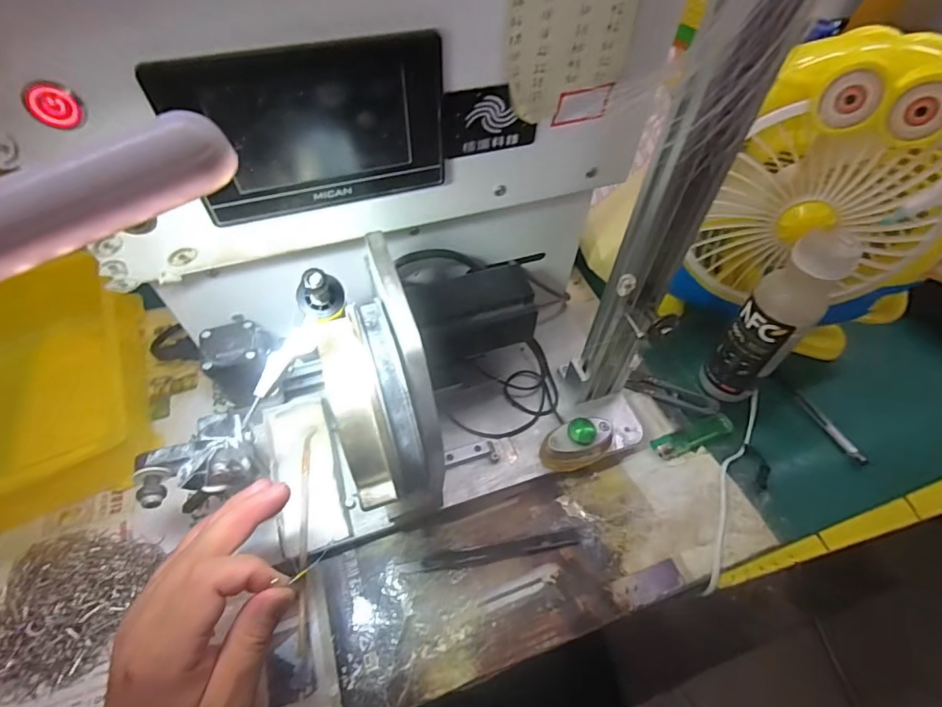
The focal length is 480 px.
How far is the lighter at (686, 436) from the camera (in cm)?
44.0
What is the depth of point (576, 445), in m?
0.39
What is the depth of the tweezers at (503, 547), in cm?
38.6
